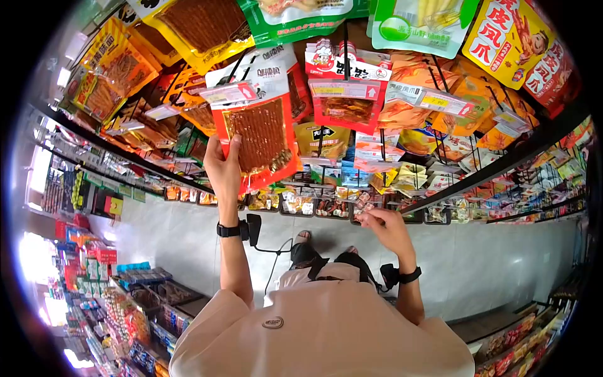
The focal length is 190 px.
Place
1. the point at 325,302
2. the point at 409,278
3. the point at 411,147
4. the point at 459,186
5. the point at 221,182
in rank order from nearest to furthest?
the point at 325,302 < the point at 221,182 < the point at 409,278 < the point at 459,186 < the point at 411,147

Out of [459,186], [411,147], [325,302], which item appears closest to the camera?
[325,302]

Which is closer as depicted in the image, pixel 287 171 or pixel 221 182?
pixel 221 182

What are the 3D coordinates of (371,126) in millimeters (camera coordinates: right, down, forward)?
(164, -161, 466)

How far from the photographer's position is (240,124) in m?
0.363

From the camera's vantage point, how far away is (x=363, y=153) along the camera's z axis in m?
0.626

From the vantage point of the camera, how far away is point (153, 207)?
1.797 metres

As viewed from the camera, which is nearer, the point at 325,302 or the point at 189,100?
the point at 325,302

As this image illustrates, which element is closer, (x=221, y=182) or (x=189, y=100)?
(x=221, y=182)

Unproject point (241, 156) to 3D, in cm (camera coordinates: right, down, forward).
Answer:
(-14.3, -6.9, 39.6)

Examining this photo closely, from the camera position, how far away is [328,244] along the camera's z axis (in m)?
1.669

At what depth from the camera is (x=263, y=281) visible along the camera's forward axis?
5.092ft

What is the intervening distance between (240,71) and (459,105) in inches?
15.55

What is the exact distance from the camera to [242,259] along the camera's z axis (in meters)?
0.401

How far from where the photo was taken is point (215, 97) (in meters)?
0.275

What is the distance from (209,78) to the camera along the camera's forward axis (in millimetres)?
287

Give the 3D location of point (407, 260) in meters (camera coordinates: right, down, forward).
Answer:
(0.230, 0.167, 0.384)

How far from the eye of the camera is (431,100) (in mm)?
229

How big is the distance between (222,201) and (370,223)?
33.8 cm

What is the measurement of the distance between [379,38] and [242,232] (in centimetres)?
42.5

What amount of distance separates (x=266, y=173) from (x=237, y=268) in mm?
231

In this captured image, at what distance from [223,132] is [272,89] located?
5.42 inches

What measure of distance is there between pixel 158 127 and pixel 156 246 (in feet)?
6.796
